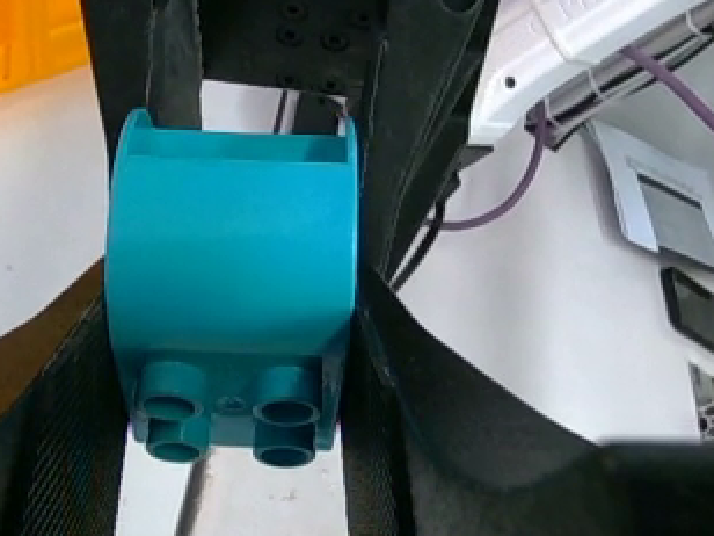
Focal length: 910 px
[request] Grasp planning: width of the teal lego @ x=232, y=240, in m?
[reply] I'd estimate 0.031 meters.
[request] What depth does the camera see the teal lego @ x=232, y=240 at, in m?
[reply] 0.114 meters, roughly.
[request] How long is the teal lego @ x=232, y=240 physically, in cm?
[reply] It measures roughly 4.5 centimeters.
